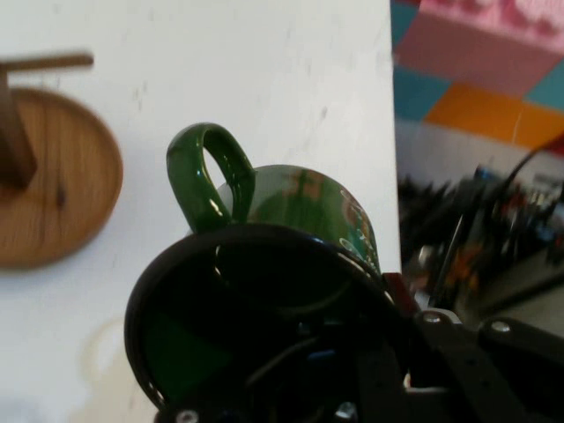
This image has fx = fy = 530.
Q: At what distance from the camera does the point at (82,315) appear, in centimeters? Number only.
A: 38.1
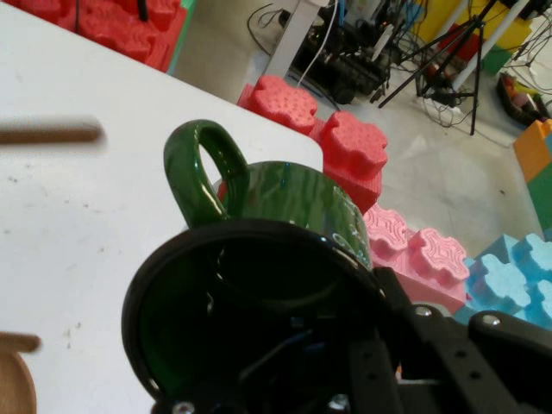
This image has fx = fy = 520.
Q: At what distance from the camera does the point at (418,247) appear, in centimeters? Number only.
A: 114.8
